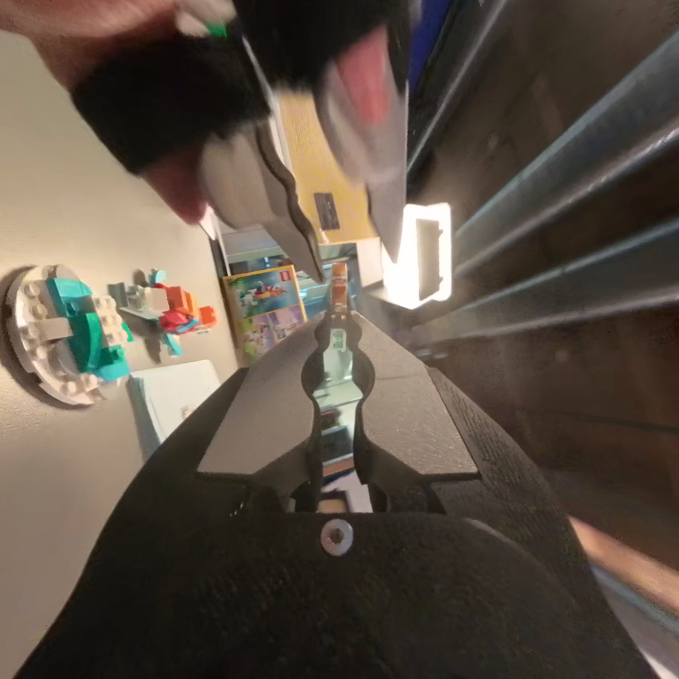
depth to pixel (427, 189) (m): 3.79
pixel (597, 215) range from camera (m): 2.01
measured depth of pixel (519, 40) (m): 2.24
